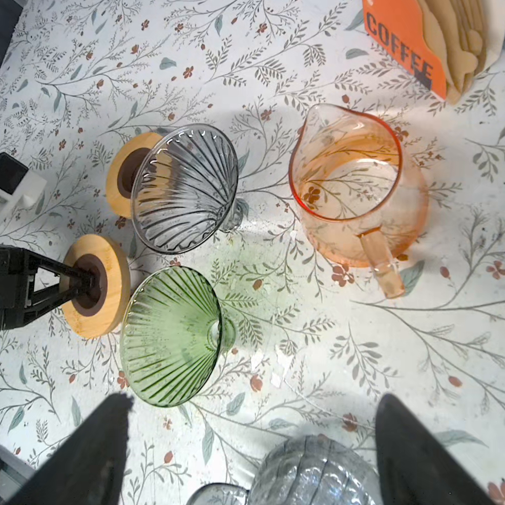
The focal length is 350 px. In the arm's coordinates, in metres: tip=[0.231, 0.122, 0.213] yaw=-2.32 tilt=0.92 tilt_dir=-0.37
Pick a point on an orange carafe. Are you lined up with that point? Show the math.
Orange carafe: at (356, 179)
Where the gripper would land if lowered vertically: (362, 375)
Offset right in the image ~ 0.013 m
Offset up in the image ~ 0.153 m
Image right, in the arm's axes = (cos(yaw), sin(yaw)) = (cos(-2.32), sin(-2.32)) = (-0.681, -0.732)
Image up, in the arm's axes = (-sin(yaw), cos(yaw)) = (0.732, -0.681)
Move = offset right * image right + offset up * image up = 0.013 * (-0.681, -0.732) + 0.153 * (0.732, -0.681) = (0.103, -0.114) m
Target = tip + move = (0.231, 0.122) + (0.103, -0.114) = (0.334, 0.008) m
Length of the move = sqrt(0.103**2 + (-0.114)**2) = 0.154 m
Lined up (within 0.02 m)? 0.154 >= 0.02, so no
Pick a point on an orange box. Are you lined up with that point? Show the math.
Orange box: at (394, 13)
Where the gripper would land if lowered vertically: (362, 375)
Offset right in the image ~ 0.065 m
Offset up in the image ~ 0.254 m
Image right, in the arm's axes = (cos(yaw), sin(yaw)) = (cos(-2.32), sin(-2.32)) = (-0.681, -0.732)
Image up, in the arm's axes = (-sin(yaw), cos(yaw)) = (0.732, -0.681)
Move = offset right * image right + offset up * image up = 0.065 * (-0.681, -0.732) + 0.254 * (0.732, -0.681) = (0.142, -0.221) m
Target = tip + move = (0.231, 0.122) + (0.142, -0.221) = (0.373, -0.099) m
Length of the move = sqrt(0.142**2 + (-0.221)**2) = 0.263 m
Lined up (within 0.02 m)? 0.263 >= 0.02, so no
